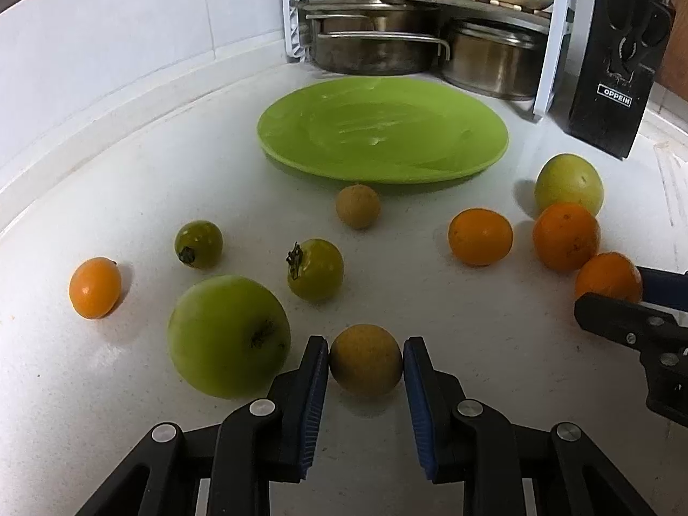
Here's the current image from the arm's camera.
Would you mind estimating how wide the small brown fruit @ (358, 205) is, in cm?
Just about 2.6 cm.
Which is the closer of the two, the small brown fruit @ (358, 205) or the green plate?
The small brown fruit is nearer.
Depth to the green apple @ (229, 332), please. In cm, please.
The green apple @ (229, 332) sits about 10.5 cm away.
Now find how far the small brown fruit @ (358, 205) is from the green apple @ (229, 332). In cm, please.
Somewhere around 10.7 cm.
